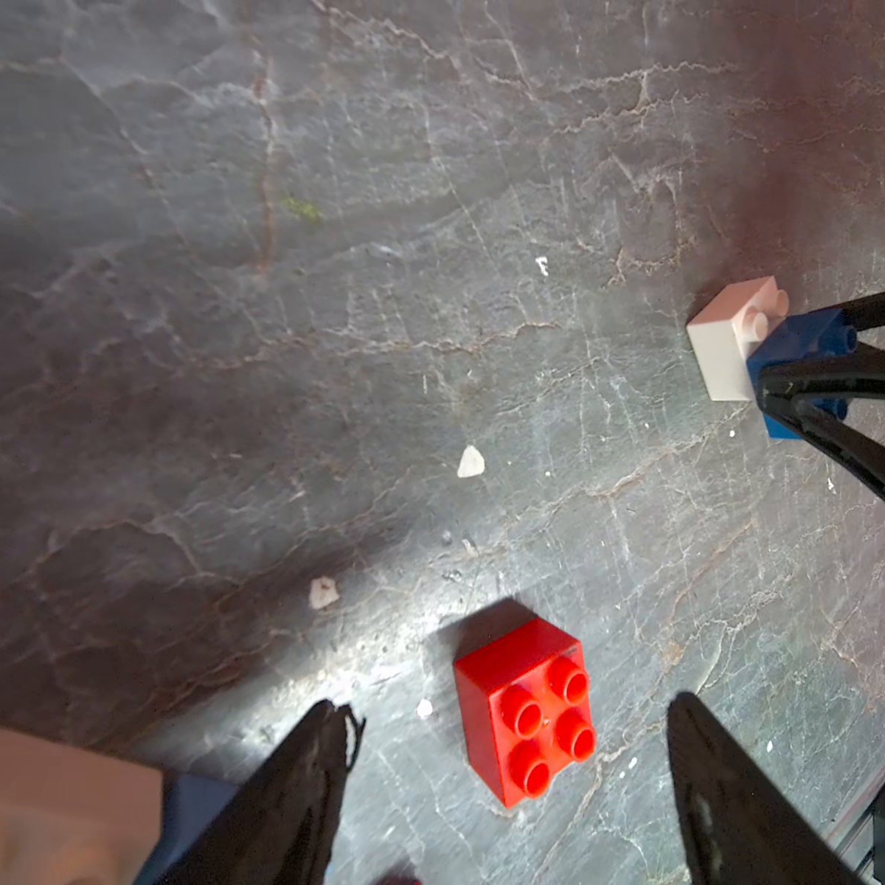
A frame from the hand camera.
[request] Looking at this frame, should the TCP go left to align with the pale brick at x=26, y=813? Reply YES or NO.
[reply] YES
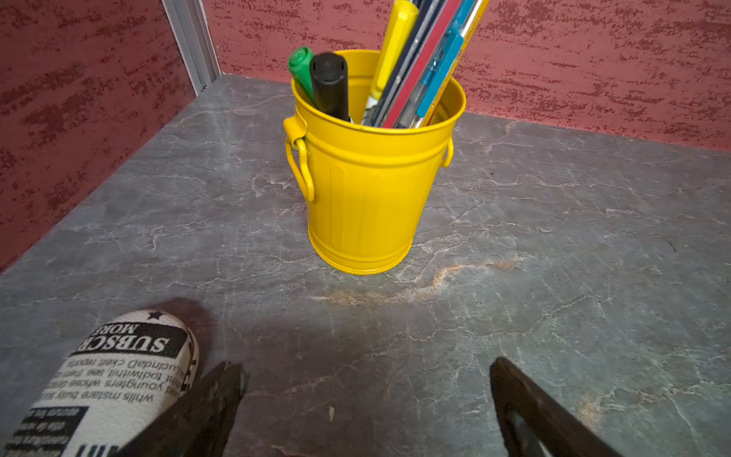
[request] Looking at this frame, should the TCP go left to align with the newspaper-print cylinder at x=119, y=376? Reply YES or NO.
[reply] YES
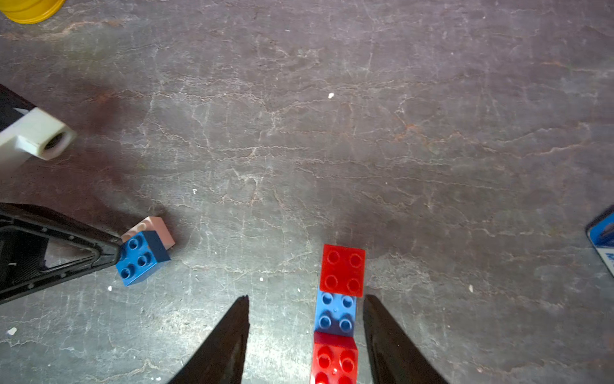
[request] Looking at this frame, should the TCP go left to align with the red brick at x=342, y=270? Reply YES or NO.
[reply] NO
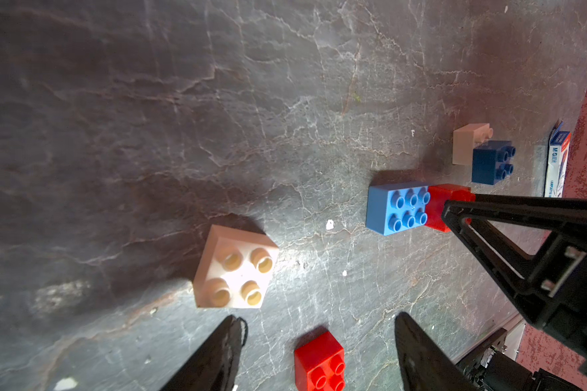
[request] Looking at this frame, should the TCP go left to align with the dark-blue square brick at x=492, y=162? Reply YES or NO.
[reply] NO
